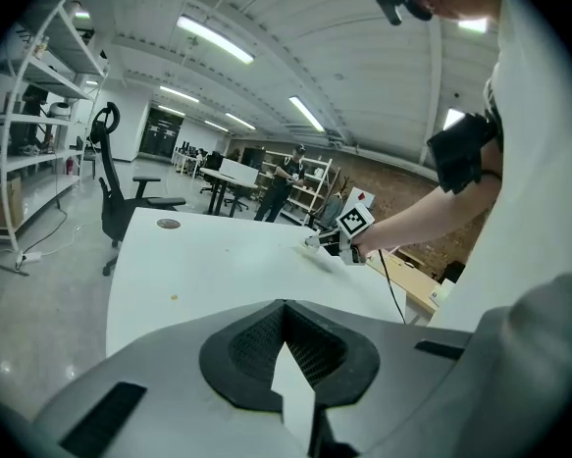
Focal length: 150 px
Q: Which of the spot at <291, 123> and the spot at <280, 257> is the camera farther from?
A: The spot at <291, 123>.
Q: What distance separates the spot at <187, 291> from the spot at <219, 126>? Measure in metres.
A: ~6.83 meters.
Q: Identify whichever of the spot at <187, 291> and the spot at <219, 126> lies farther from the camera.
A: The spot at <219, 126>.
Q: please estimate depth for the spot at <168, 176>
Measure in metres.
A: ~3.80 meters.
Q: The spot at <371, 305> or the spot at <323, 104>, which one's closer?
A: The spot at <371, 305>.
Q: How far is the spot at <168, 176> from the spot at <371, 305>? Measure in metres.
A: ~5.60 meters.
